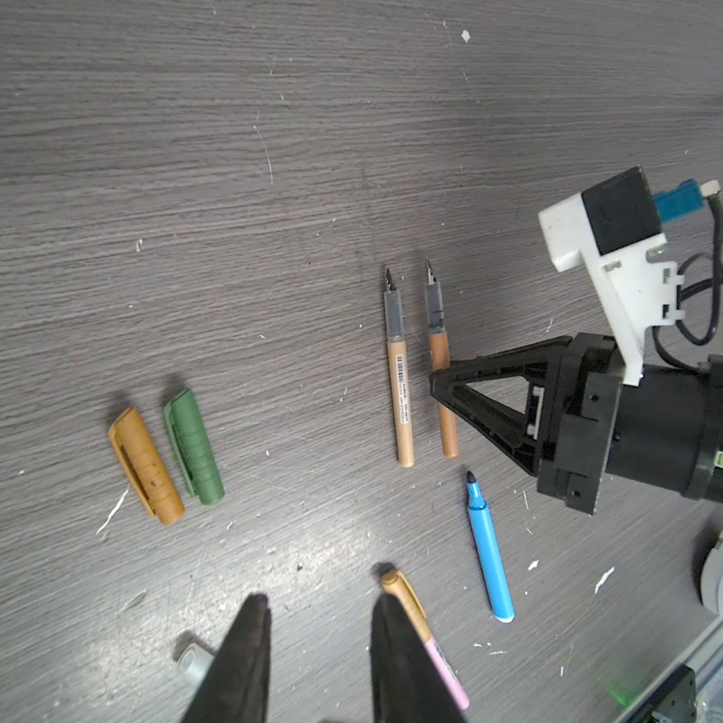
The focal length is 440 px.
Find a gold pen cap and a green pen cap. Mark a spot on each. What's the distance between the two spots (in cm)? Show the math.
Gold pen cap: pixel (130, 438), depth ~ 20.9 cm
Green pen cap: pixel (182, 419), depth ~ 22.0 cm
Gap across the image ~ 2.3 cm
Depth gap = 22.0 - 20.9 = 1.1 cm
Straight-line distance = sqrt(gap across the image**2 + depth gap**2) = sqrt(2.3**2 + 1.1**2) = 2.5 cm
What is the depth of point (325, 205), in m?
0.262
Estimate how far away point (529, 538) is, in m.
0.370
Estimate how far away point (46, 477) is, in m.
0.204
